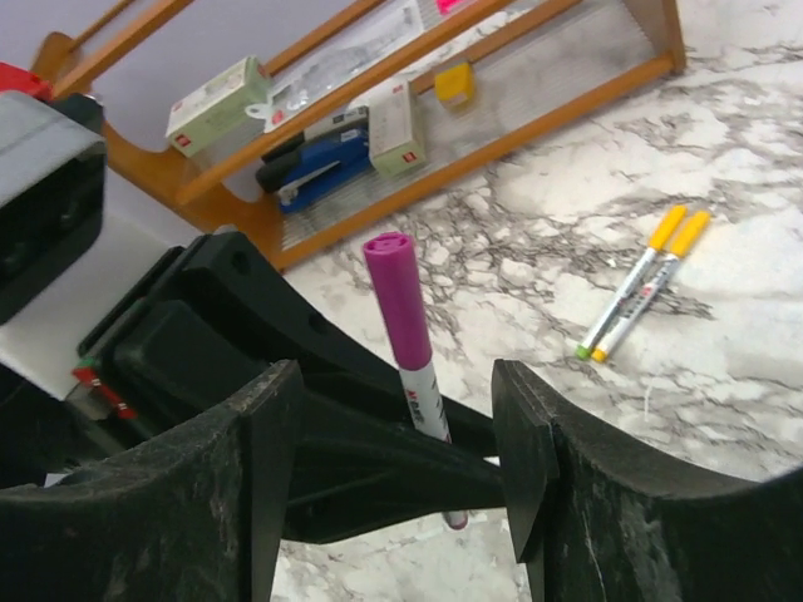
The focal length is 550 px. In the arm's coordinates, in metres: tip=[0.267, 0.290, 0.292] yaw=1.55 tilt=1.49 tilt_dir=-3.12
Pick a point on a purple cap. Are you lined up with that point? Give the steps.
Purple cap: at (390, 247)
Spot straight below the gripper: (421, 389)
Offset right in the image ≈ 0.018 m, after correcting for the viewing angle (in raw pixels, the point is left of the landing spot)
Offset up in the image ≈ 0.014 m
Image right, in the arm's axes = (cos(yaw), sin(yaw)) = (cos(1.55), sin(1.55)) = (0.021, 1.000)
Image up, in the arm's axes = (-sin(yaw), cos(yaw)) = (-1.000, 0.021)
Move = offset right × image right + offset up × image up = 0.018 × (0.021, 1.000) + 0.014 × (-1.000, 0.021) = (-0.014, 0.018) m
New position = tip + move = (0.267, 0.290) + (-0.014, 0.018) = (0.253, 0.308) m
Distance to move = √((-0.014)² + 0.018²) = 0.023 m
Lined up (within 0.02 m)? 0.023 ≥ 0.02, so no
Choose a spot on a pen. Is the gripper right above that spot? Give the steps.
Pen: at (675, 213)
Spot straight below the gripper: (421, 389)
Offset right in the image ≈ 0.095 m
Offset up in the image ≈ 0.228 m
Image right, in the arm's axes = (cos(yaw), sin(yaw)) = (cos(1.55), sin(1.55)) = (0.021, 1.000)
Image up, in the arm's axes = (-sin(yaw), cos(yaw)) = (-1.000, 0.021)
Move = offset right × image right + offset up × image up = 0.095 × (0.021, 1.000) + 0.228 × (-1.000, 0.021) = (-0.226, 0.100) m
New position = tip + move = (0.267, 0.290) + (-0.226, 0.100) = (0.041, 0.390) m
Distance to move = √((-0.226)² + 0.100²) = 0.247 m
Lined up (within 0.02 m)? 0.247 ≥ 0.02, so no
